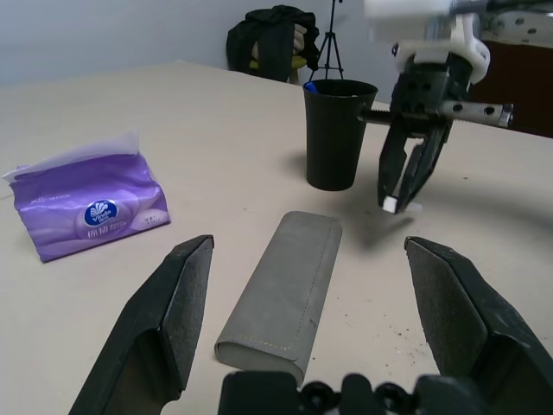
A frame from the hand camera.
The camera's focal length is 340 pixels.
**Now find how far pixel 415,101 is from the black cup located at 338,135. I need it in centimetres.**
Approximately 10.6 cm

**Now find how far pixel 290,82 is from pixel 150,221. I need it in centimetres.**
Approximately 167.6 cm

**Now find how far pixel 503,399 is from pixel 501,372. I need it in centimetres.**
Approximately 0.5 cm

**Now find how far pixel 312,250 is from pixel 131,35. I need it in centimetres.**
Approximately 143.8 cm

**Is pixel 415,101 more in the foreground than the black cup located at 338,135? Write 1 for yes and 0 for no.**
1

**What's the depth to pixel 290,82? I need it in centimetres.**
Approximately 184.5 cm

